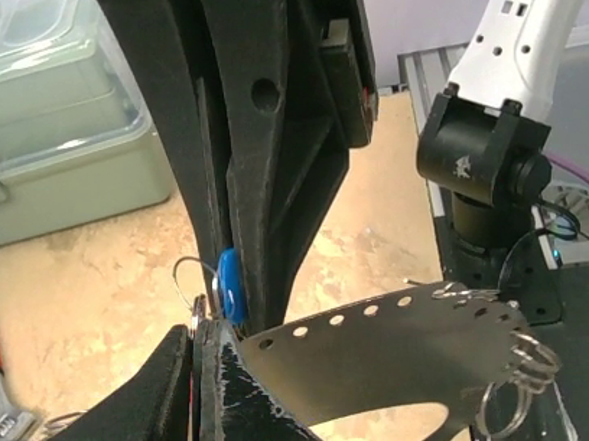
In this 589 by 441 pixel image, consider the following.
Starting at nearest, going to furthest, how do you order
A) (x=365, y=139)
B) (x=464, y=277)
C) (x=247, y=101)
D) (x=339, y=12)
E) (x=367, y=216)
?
(x=247, y=101) < (x=339, y=12) < (x=365, y=139) < (x=464, y=277) < (x=367, y=216)

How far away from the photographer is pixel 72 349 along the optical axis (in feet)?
1.894

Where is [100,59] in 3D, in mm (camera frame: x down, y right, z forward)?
(-151, -183, 570)

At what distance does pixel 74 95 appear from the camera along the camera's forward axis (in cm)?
57.9

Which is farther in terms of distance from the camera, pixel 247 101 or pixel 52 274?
pixel 52 274

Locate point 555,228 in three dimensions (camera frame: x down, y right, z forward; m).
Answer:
(0.007, 0.218, 0.545)

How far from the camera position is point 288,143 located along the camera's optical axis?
201 millimetres

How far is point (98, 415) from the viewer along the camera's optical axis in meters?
0.087

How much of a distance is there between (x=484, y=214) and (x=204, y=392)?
0.428 metres

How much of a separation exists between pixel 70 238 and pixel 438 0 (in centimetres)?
50.1

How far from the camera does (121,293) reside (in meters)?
0.614

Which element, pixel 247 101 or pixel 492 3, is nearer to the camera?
pixel 247 101

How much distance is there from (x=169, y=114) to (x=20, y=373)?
0.487m

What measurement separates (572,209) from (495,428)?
8.32 inches

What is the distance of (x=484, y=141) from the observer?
45.0cm

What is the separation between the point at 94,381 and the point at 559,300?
400 millimetres

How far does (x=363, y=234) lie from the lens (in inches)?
23.82

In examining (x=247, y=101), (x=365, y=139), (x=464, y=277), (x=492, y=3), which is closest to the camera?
(x=247, y=101)

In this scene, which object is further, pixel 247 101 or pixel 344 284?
pixel 344 284

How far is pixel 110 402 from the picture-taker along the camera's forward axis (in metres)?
0.093

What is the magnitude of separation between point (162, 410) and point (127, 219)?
24.52 inches

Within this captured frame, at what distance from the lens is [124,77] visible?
1.979 feet

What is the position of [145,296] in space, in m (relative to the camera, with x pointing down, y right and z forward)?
(0.075, -0.150, 0.606)
